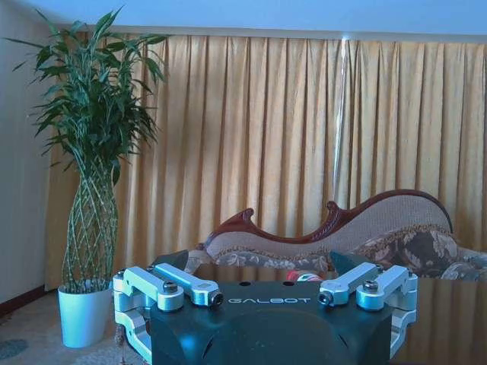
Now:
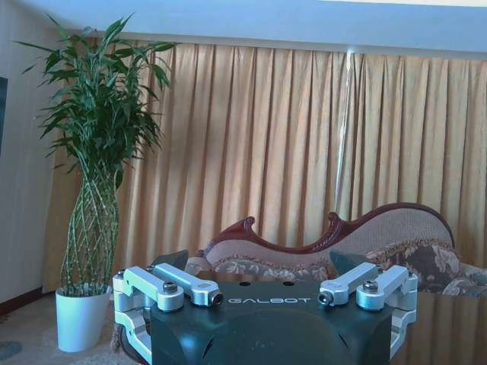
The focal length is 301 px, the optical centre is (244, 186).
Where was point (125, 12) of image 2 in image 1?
[115, 5]
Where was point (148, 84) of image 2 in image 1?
[141, 78]
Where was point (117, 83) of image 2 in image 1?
[110, 78]
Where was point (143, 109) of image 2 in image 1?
[137, 103]
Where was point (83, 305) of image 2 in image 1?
[86, 301]
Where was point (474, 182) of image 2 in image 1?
[471, 167]
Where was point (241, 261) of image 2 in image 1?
[241, 252]
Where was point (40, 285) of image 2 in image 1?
[42, 283]
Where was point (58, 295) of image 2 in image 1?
[60, 292]
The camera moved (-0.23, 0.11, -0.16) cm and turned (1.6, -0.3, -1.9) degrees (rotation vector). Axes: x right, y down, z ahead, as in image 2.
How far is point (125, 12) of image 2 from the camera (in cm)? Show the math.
Match in image 1: (115, 5)
Lens distortion: small
With the camera's turn undone = (115, 5) rotated by (-1.6, 0.3, 1.9) degrees = (125, 13)
Shift in y = 13 - 12 = 1 px, too small to triangulate
Depth ~ 212.2 cm
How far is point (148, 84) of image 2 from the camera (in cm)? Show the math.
Match in image 1: (141, 78)
Lens distortion: small
With the camera's turn undone = (141, 78) rotated by (-1.6, 0.3, 1.9) degrees = (147, 84)
Shift in x = 147 - 148 = -1 px, too small to triangulate
Depth ~ 265.6 cm
